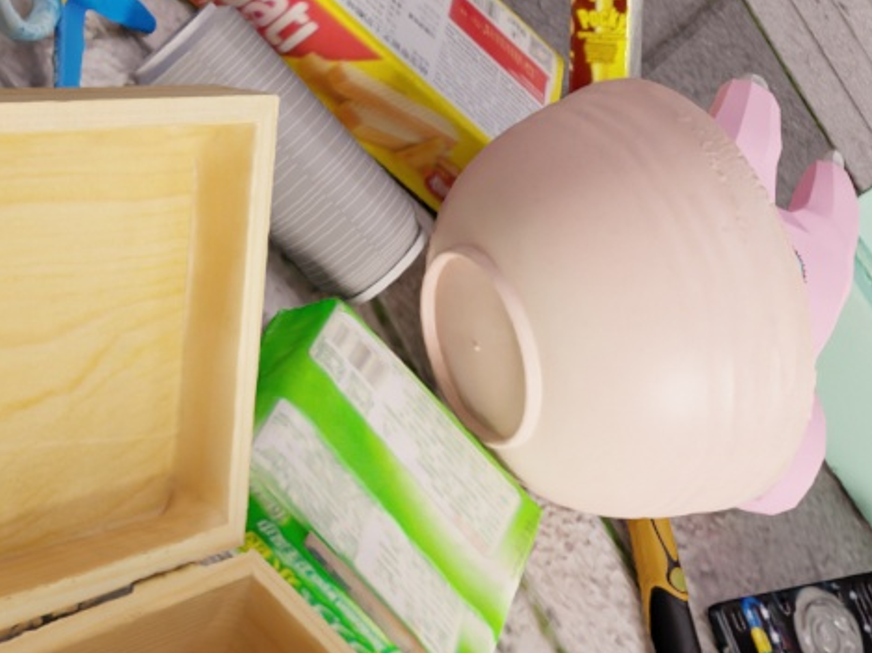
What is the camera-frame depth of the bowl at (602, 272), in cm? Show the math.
Edge pixels: (627, 78), (627, 519)
Real size parallel to the image plane ≈ 14.5 cm
Size in pixels = 519 - 78 = 441 px
Focal length ≈ 1710 px
Distance from the camera = focal length × real size / size in pixels = 1710 × 14.5 / 441 = 56.2 cm
